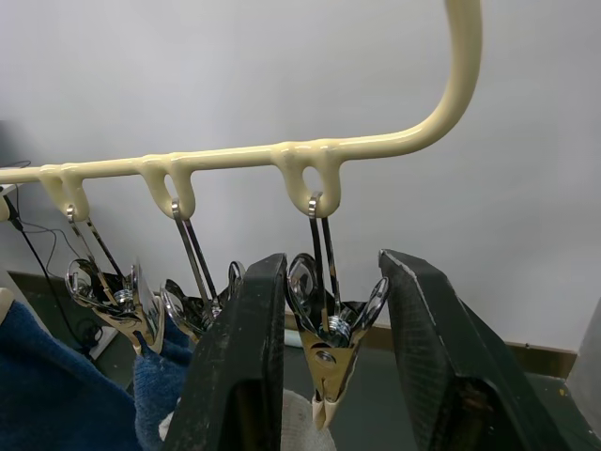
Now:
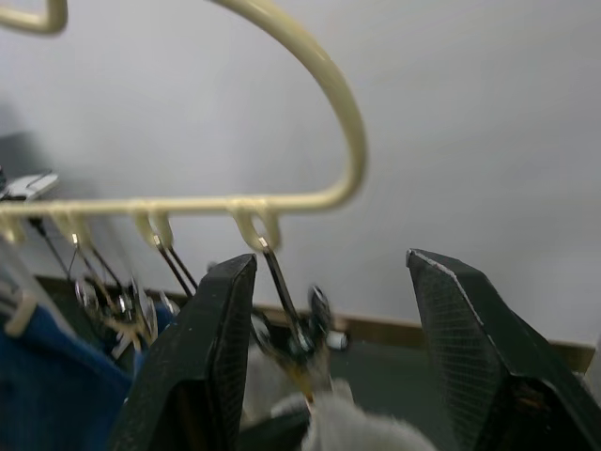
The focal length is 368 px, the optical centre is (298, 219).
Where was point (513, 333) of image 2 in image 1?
on the gripper
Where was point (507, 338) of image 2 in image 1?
on the gripper
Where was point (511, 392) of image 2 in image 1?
on the gripper
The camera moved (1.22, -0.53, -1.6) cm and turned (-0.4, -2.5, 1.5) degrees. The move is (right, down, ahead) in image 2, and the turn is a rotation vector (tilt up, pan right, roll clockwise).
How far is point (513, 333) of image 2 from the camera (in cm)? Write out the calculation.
Match in image 1: it moves with the camera, so can't triangulate
Estimated depth ≈ 6.5 cm
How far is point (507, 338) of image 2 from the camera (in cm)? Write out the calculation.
Match in image 1: it moves with the camera, so can't triangulate
Estimated depth ≈ 6.4 cm
